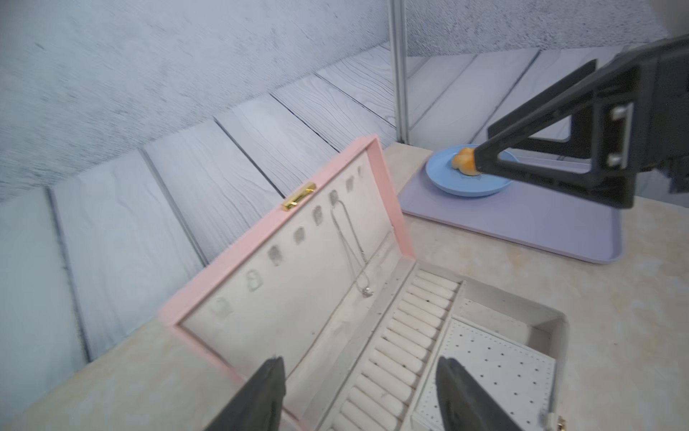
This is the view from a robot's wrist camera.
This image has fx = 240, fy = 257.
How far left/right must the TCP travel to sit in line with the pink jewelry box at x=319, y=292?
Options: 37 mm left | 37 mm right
37 mm left
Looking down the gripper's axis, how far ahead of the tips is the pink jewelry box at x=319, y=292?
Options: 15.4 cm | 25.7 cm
15.4 cm
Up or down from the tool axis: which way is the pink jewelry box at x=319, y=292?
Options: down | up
down
